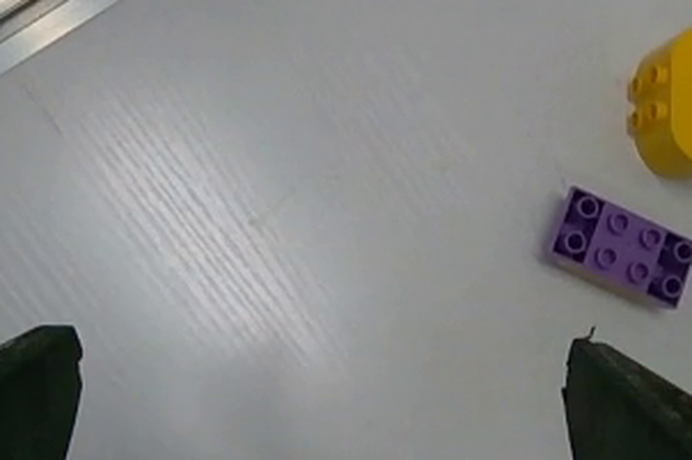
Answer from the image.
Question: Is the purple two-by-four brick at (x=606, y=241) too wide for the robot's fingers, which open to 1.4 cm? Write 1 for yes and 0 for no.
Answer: 1

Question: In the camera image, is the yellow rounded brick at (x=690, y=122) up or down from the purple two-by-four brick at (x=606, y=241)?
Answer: up

